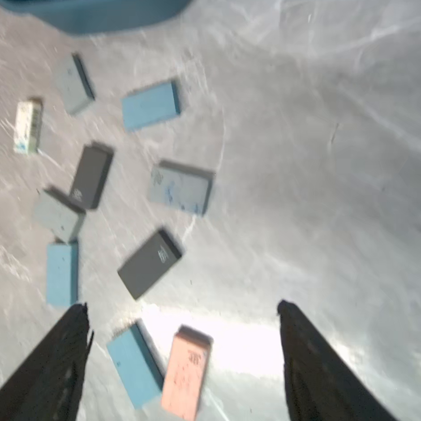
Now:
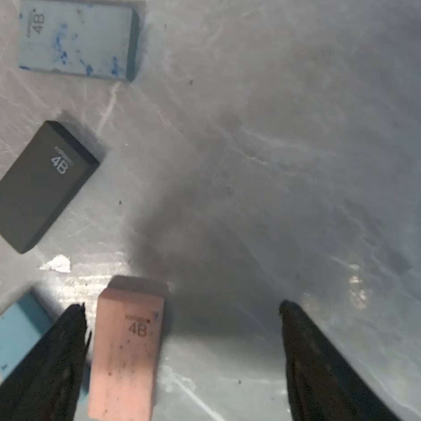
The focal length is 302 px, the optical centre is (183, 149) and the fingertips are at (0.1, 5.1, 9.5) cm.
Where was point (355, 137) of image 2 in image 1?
[332, 272]
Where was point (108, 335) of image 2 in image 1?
[176, 359]
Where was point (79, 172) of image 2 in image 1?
[170, 261]
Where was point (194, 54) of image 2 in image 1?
[240, 206]
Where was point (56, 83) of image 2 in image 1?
[164, 208]
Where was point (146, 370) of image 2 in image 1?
[195, 386]
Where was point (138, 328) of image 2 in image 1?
[193, 359]
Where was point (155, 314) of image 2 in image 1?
[203, 353]
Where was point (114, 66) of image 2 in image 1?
[196, 208]
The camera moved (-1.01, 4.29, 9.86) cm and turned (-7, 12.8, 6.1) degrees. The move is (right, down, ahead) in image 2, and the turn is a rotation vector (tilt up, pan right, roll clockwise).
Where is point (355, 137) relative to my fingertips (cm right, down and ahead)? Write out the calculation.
In image 1: (332, 272)
Lens distortion: small
Without the rotation = (332, 272) rotated by (7, -12.8, -6.1) degrees = (260, 212)
Shift in x = 260 - 355 = -95 px
Pixels from centre = 260 - 183 = 77 px
Depth = (focal length · move right - pixels from centre · move ahead) / shift = (302 · (-1.01) - 77 · 9.86) / (-95) = (-305.02 - 759.22) / (-95) = -1064.24 / (-95) = 11.2 cm
Right of the camera = (x - centre x) · depth / focal length = (355 - 183) · 11.2 / 302 = 6.4 cm
Down from the camera = (y - centre y) · depth / focal length = (137 - 149) · 11.2 / 302 = -0.4 cm
Offset = (right, down, depth) - fingertips = (6.4, -0.4, 11.2) - (0.1, 5.1, 9.5) = (6.3, -5.5, 1.7) cm
Between the fingers? no
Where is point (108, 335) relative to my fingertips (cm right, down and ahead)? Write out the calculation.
In image 1: (176, 359)
Lens distortion: small, but non-square pixels can throw off triangulation
Depth ≈ 11.5 cm
Right of the camera ≈ -2.9 cm
Down from the camera ≈ 6.6 cm
Offset = (right, down, depth) - fingertips = (-2.9, 6.6, 11.5) - (0.1, 5.1, 9.5) = (-3.0, 1.5, 2.0) cm
Between the fingers? no
